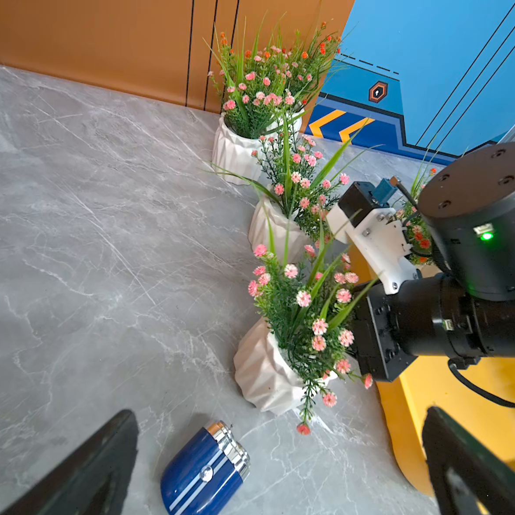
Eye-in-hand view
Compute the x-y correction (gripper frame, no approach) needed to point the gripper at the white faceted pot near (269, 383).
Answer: 1.2 centimetres to the left; 13.4 centimetres down
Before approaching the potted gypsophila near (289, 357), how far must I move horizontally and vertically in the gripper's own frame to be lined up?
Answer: 0.6 centimetres to the right; 10.0 centimetres down
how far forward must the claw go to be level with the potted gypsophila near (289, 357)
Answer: approximately 12.9 centimetres
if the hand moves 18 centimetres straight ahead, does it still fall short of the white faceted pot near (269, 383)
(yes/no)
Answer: no
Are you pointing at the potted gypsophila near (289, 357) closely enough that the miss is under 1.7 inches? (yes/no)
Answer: no
